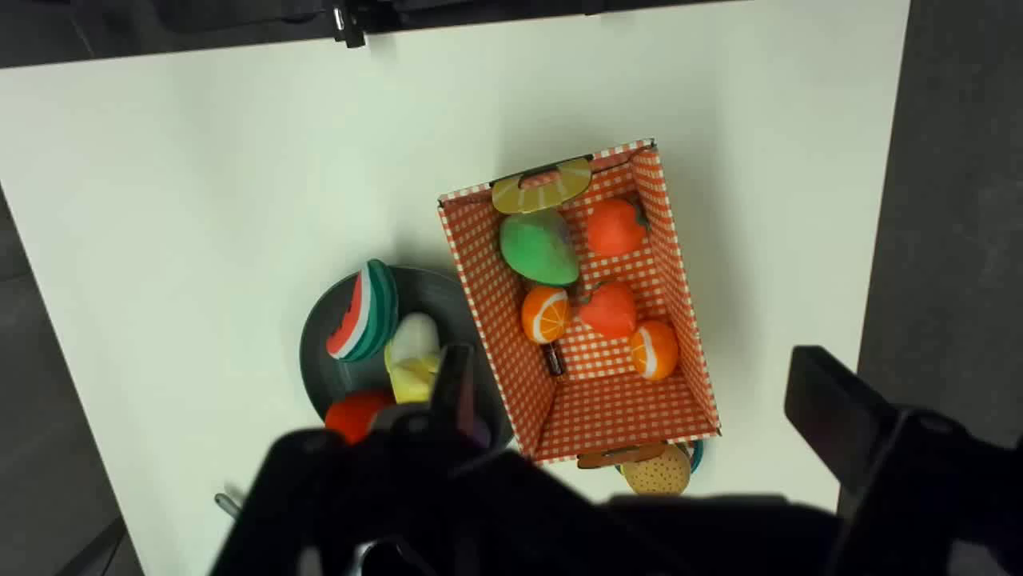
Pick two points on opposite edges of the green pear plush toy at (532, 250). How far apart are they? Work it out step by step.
Physical size ≈ 6.3 cm
Endpoints: (502, 255), (571, 244)
Apparent size = √((571 − 502)² + (255 − 244)²) = 70 px
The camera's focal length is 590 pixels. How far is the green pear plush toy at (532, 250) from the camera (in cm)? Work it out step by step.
Distance from the camera = focal length × physical size ÷ apparent size = 590 × 6.3 ÷ 70 = 53.1 cm
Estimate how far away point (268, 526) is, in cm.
8.8
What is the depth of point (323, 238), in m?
0.622
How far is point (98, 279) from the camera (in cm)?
69.1
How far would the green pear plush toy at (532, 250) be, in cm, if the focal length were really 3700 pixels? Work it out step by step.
Distance from the camera = focal length × physical size ÷ apparent size = 3700 × 6.3 ÷ 70 = 333.0 cm
